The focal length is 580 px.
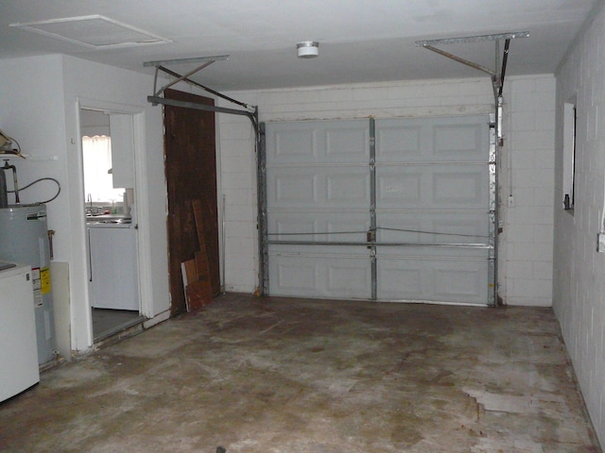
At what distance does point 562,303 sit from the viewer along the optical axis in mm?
5137

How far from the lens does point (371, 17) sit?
3654mm

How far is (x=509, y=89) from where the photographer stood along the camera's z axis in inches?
244

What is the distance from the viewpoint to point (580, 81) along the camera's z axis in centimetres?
420

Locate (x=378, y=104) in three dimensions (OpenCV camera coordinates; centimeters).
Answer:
(86, -139, 660)

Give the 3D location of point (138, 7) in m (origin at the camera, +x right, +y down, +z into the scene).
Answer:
(-0.93, -1.25, 3.32)

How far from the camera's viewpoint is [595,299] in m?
3.38

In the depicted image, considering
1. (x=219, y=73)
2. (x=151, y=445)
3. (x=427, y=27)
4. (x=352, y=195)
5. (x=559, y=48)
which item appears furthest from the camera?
(x=352, y=195)

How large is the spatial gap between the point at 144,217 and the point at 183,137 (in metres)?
1.14

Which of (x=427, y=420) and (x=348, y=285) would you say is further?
(x=348, y=285)

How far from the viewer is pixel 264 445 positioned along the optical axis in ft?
10.6

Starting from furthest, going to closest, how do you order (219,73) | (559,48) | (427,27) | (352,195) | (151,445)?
1. (352,195)
2. (219,73)
3. (559,48)
4. (427,27)
5. (151,445)

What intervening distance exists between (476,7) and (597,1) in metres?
0.67

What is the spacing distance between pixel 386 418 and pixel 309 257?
3.56m

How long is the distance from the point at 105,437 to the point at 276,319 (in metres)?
2.76

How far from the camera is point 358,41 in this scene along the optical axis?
4.36 meters

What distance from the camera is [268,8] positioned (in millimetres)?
3395

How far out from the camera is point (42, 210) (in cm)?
448

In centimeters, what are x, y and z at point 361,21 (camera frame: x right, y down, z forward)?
(38, -133, 375)

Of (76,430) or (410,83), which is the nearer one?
(76,430)

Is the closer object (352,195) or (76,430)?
(76,430)

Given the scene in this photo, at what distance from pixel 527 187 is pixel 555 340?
1838 mm

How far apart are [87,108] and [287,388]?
2880 mm
